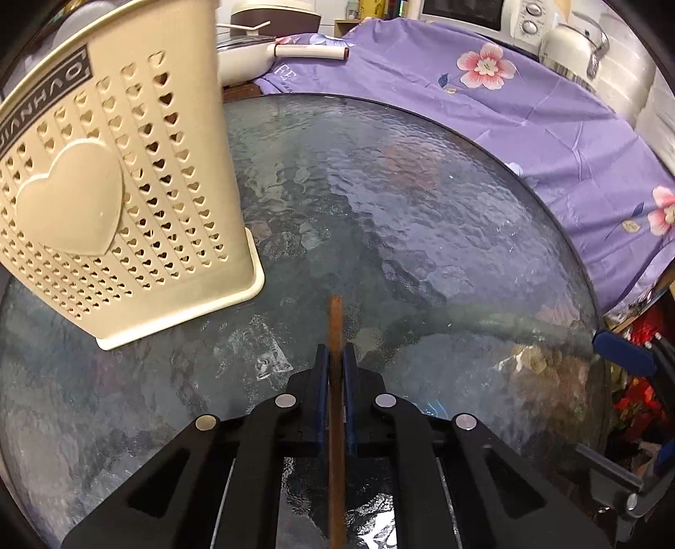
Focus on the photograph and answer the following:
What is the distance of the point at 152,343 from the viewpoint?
125mm

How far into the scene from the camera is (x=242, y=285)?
0.135m

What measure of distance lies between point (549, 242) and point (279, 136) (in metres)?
0.325

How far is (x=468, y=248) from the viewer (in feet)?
0.588

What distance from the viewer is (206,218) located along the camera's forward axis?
0.090 m

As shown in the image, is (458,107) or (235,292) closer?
(235,292)

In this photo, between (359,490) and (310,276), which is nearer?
(359,490)

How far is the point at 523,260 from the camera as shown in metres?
0.178

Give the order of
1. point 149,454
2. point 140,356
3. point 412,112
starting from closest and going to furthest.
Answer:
point 149,454
point 140,356
point 412,112

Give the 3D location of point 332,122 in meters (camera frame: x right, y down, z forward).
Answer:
(-0.007, -0.218, 0.300)

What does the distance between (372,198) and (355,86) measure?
1.532 feet

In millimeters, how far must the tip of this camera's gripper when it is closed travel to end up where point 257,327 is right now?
45

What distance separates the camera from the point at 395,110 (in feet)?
1.160

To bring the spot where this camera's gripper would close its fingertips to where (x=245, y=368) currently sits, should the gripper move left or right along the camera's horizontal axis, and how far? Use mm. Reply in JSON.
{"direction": "left", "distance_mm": 47}

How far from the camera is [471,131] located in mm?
429

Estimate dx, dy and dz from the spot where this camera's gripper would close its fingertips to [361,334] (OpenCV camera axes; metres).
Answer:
(0.013, -0.008, 0.008)

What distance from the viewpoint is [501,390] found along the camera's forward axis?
12.0cm

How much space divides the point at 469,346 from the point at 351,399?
9.2 centimetres

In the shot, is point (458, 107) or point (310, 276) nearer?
point (310, 276)

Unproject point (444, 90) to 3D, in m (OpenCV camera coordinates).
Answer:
(0.258, -0.469, 0.456)

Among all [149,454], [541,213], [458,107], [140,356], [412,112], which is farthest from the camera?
[458,107]

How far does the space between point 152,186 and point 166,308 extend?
0.251ft

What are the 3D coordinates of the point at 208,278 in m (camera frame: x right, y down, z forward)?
(-0.064, -0.003, 0.117)

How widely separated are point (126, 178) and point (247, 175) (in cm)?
17.6

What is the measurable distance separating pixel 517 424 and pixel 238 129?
418 millimetres

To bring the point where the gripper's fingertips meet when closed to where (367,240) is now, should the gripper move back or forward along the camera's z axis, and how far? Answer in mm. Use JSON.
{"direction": "forward", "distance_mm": 46}

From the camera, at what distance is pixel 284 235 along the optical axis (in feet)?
0.576
